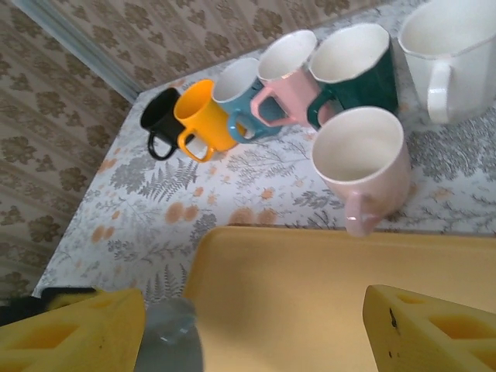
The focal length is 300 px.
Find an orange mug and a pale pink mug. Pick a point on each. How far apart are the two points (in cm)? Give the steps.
Orange mug: at (202, 116), depth ≈ 44.9 cm
Pale pink mug: at (360, 158), depth ≈ 31.4 cm
Offset across the image ≈ 20.0 cm
Depth offset = 44.9 − 31.4 = 13.5 cm
Straight-line distance = √(offset across the image² + depth offset²) = √(20.0² + 13.5²) = 24.1 cm
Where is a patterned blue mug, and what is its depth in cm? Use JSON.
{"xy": [238, 84], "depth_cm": 45.6}
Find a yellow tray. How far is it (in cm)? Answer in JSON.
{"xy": [276, 294], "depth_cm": 34.0}
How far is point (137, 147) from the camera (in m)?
0.72
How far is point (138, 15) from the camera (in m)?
0.70
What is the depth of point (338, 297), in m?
0.30
